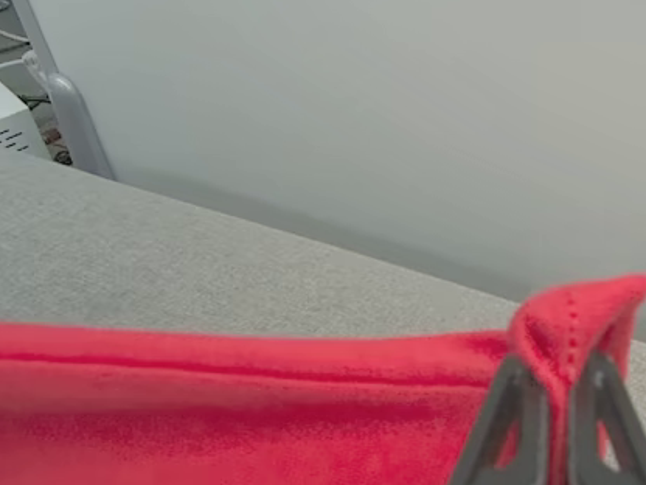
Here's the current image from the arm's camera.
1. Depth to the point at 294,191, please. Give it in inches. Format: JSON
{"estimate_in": 30.7}
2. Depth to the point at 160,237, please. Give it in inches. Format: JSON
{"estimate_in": 20.6}
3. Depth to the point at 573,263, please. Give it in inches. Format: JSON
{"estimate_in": 24.1}
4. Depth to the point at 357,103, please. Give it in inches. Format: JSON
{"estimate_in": 25.6}
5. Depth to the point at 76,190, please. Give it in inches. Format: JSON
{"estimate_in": 22.5}
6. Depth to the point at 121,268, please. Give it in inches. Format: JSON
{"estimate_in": 19.6}
